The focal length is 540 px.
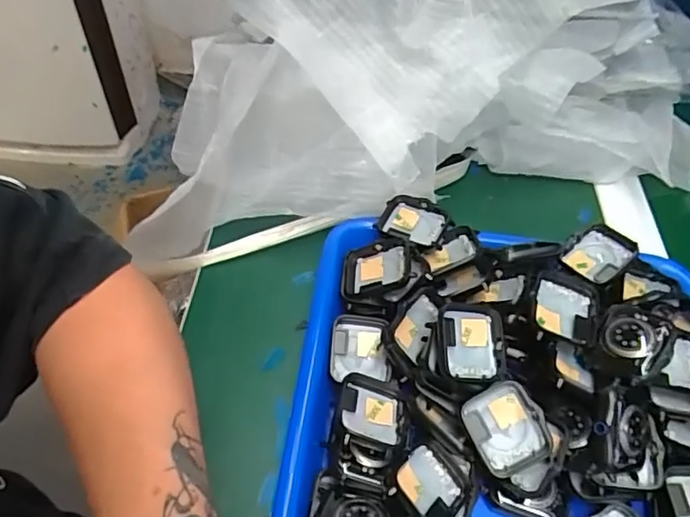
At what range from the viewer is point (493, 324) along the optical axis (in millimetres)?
299

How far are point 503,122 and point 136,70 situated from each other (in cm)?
133.9

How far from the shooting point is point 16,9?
1198 millimetres

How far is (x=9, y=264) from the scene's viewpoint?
0.261m

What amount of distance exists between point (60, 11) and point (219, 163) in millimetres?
1042

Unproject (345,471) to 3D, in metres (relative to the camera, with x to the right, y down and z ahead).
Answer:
(0.000, 0.107, 0.268)

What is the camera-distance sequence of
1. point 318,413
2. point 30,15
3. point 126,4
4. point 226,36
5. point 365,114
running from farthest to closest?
1. point 126,4
2. point 30,15
3. point 226,36
4. point 365,114
5. point 318,413

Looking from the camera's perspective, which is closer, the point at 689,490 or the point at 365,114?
the point at 689,490

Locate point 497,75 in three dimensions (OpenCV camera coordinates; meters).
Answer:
(0.097, -0.116, 0.344)

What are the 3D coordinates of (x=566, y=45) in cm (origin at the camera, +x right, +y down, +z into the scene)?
(15.0, -14.4, 37.0)

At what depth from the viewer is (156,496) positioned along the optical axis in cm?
21.1

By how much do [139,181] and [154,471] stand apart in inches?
54.49

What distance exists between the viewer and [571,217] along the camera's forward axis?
434 mm

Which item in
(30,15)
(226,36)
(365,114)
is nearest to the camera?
(365,114)

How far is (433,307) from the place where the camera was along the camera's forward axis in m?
0.323

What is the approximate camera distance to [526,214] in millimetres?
433

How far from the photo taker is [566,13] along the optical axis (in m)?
0.344

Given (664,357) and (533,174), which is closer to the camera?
(664,357)

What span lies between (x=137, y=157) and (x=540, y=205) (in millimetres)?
1286

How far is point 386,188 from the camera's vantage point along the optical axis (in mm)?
358

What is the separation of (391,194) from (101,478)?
233 mm

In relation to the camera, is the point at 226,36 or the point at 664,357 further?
the point at 226,36

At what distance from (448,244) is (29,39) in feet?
4.210
